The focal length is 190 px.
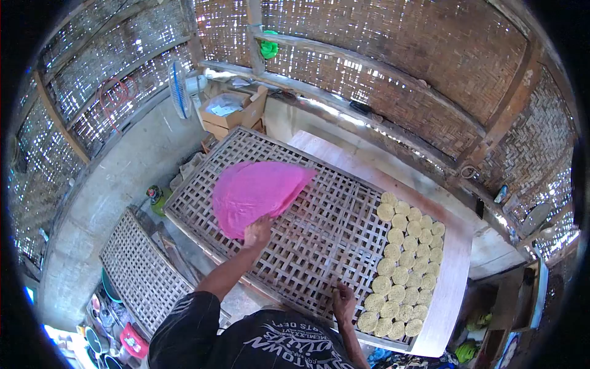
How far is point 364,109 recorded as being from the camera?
2.897 feet

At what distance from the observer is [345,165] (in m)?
0.863

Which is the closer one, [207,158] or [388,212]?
[388,212]

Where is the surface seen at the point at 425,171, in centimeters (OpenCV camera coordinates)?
(68.7, -5.6, 83.2)

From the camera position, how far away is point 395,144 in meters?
0.911

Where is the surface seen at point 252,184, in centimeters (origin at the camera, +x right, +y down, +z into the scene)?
(-17.7, 1.1, 76.0)

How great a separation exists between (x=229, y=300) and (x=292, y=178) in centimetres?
100.3

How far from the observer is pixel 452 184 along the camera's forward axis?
0.786 meters

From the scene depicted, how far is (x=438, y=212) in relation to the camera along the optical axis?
0.738 metres

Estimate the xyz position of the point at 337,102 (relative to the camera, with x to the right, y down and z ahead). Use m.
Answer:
(0.218, -0.415, 0.908)

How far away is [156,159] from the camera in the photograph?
3.919ft

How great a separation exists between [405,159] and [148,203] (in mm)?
1852

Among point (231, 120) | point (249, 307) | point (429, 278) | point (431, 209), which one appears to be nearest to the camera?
point (429, 278)

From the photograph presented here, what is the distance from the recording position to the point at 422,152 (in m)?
0.813

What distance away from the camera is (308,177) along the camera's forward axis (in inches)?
31.68

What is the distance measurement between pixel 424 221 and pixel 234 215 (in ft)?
2.664

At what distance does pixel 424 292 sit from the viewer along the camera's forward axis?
51.5 cm

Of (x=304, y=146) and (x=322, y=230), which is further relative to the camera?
(x=304, y=146)

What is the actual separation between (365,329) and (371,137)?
2.987ft

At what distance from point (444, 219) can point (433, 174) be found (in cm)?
25.2

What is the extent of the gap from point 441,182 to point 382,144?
1.334 ft

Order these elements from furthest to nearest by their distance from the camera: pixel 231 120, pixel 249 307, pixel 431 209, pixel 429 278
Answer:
pixel 249 307 > pixel 231 120 > pixel 431 209 > pixel 429 278
